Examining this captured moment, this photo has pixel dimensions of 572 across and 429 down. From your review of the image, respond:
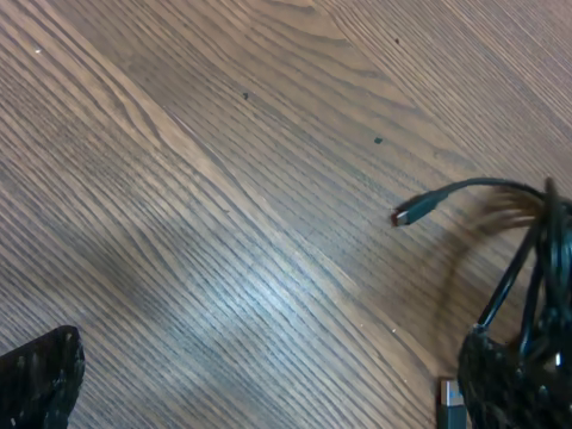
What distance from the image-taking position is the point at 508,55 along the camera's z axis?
29.2 cm

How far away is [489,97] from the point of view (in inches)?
10.81

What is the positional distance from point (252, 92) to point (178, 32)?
0.172 ft

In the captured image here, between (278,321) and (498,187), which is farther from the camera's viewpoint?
(498,187)

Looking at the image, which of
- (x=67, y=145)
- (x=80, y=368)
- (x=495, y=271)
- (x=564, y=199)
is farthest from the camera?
(x=564, y=199)

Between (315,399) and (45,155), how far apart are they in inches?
6.84

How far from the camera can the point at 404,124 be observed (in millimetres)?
246

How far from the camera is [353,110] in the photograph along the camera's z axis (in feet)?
0.777

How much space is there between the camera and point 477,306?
0.230 meters

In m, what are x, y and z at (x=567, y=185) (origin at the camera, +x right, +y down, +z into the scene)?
(0.200, -0.021, 0.277)

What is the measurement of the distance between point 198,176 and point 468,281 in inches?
6.63

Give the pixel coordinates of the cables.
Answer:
(551,257)

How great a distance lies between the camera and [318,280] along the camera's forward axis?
0.669 ft

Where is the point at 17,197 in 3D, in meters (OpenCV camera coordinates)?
(-0.121, -0.008, 0.170)

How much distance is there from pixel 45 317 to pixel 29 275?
0.020 metres

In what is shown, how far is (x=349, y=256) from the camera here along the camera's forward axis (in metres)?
0.212

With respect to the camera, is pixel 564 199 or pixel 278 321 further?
pixel 564 199

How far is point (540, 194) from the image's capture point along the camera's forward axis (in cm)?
26.5
